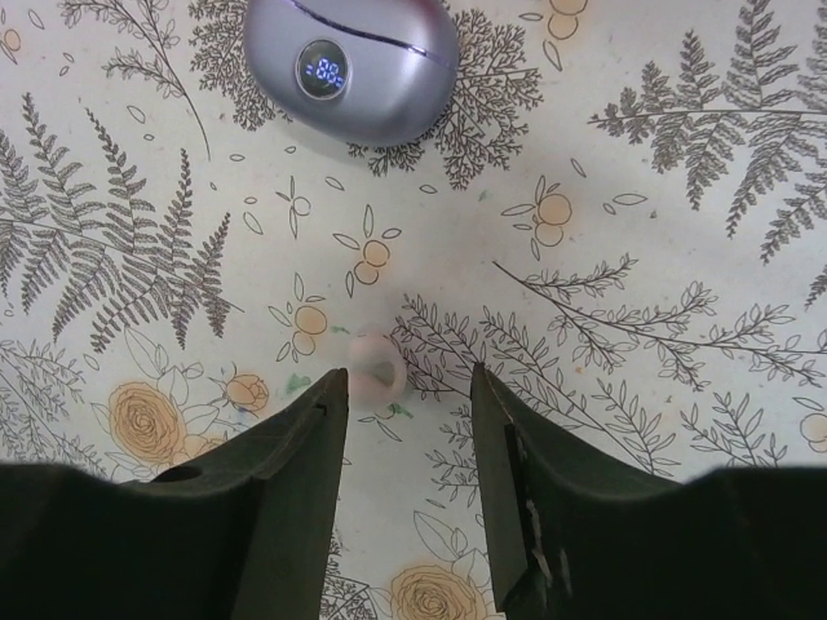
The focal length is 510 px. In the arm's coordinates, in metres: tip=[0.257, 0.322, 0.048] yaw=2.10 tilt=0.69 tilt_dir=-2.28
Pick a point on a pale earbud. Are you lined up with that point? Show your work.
Pale earbud: pixel (371, 351)
Spot straight below the gripper: (434, 349)
Gap right in the image ≈ -0.022 m
Gap up in the image ≈ -0.001 m
Image right, in the arm's axes = (cos(yaw), sin(yaw)) = (cos(2.10), sin(2.10)) = (-0.505, 0.863)
Image up, in the arm's axes = (-sin(yaw), cos(yaw)) = (-0.863, -0.505)
Move = gap right × image right + gap up × image up = -0.022 × (-0.505, 0.863) + (-0.001) × (-0.863, -0.505) = (0.012, -0.018) m
Goal = tip + move = (0.257, 0.322) + (0.012, -0.018) = (0.269, 0.304) m
Distance to move = √(0.012² + (-0.018)²) = 0.022 m
Lined up (within 0.02 m)? 0.022 ≥ 0.02, so no
